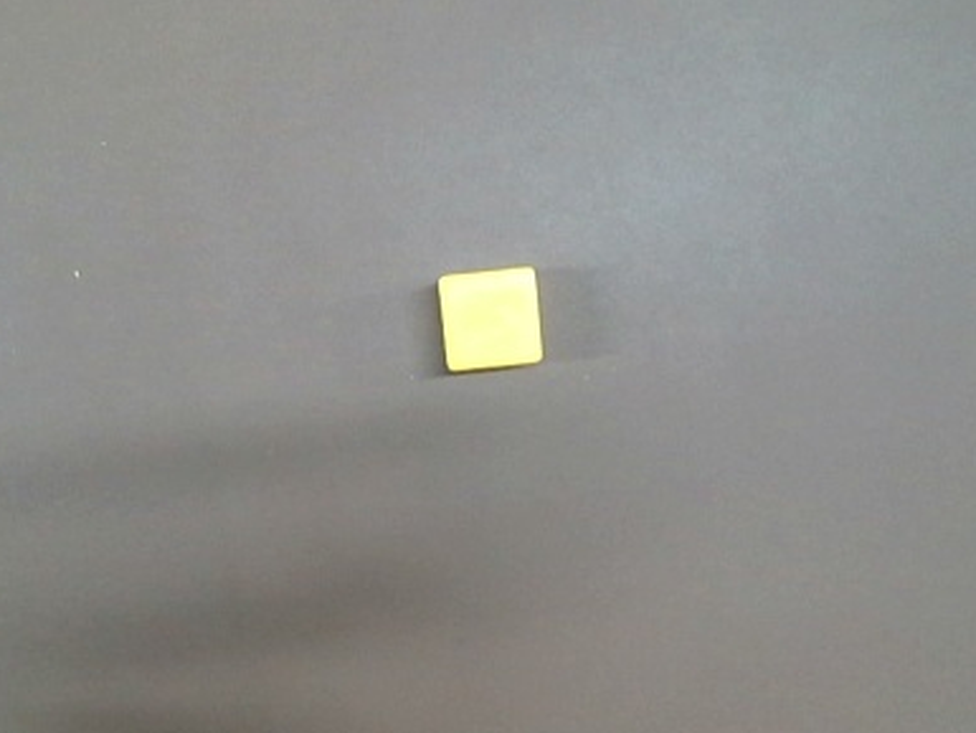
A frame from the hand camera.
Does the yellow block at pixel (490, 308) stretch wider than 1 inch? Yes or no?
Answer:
yes
